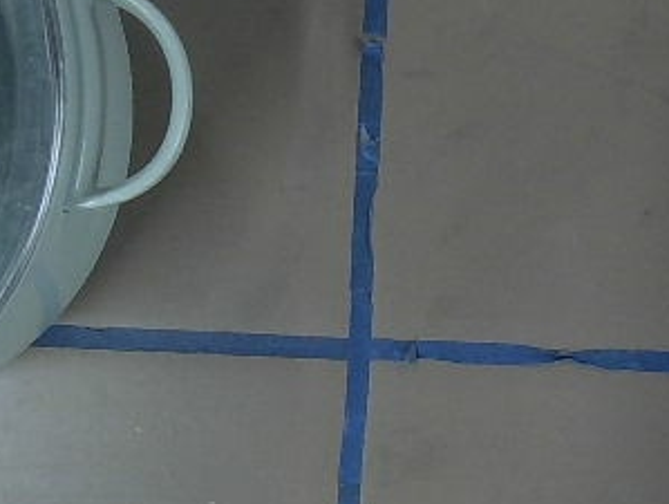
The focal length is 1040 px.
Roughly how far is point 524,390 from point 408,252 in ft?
0.266

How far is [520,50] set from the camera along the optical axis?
0.450 m

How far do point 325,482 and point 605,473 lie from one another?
0.127 m

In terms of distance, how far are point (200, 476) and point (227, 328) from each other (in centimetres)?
6.8

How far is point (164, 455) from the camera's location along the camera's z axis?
0.456m

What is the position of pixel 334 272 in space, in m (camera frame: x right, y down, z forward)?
(0.000, 0.009, 0.453)

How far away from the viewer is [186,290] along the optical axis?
45.1 centimetres

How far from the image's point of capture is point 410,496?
1.513ft

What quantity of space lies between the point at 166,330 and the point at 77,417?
0.056 metres

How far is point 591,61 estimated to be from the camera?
1.481ft

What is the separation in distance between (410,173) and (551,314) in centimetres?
8.8

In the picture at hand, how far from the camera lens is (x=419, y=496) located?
46.1 cm

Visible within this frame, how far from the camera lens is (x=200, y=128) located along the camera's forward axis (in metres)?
0.447

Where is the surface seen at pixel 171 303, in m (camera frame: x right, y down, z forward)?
(-0.071, 0.022, 0.451)

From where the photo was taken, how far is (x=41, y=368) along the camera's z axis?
0.451 metres

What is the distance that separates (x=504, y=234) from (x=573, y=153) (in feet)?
0.147

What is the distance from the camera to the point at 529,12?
0.449 m

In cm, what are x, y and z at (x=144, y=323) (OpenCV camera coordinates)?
(-8.3, 3.1, 45.1)
